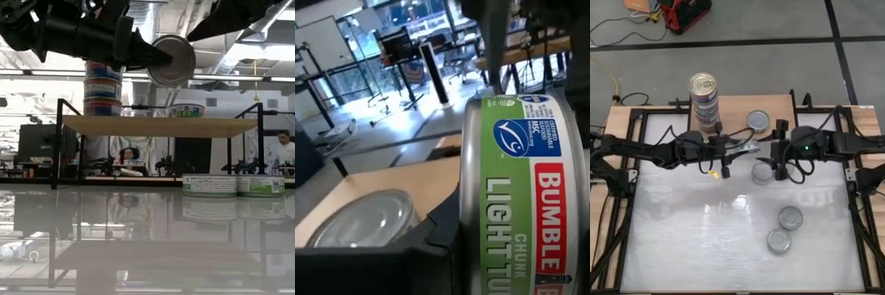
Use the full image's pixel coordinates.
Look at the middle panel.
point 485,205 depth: 65 mm.
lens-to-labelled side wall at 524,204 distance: 63 mm.
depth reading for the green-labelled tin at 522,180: 66 mm.
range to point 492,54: 118 mm.
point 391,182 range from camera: 335 mm.
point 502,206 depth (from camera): 64 mm.
